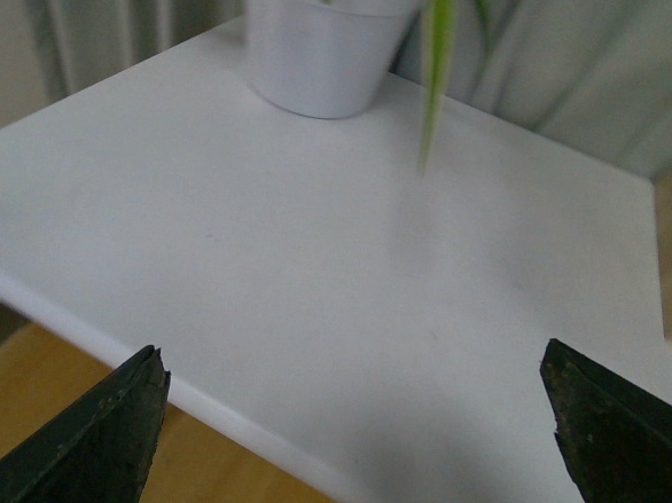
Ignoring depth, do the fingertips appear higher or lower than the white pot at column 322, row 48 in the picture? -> lower
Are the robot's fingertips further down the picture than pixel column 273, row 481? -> no
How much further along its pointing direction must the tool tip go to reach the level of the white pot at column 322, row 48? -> 37.3 centimetres
